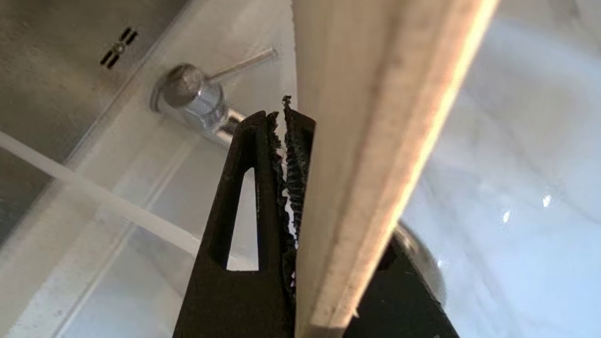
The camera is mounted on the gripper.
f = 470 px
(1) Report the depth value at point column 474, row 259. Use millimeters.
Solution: 543 mm
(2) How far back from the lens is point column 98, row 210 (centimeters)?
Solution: 54.9 cm
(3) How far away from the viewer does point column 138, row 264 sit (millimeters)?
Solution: 550 mm
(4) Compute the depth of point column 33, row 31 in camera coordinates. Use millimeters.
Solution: 532 mm
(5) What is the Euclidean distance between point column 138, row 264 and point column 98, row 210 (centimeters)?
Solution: 8.0 cm
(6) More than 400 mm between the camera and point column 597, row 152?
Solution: Yes
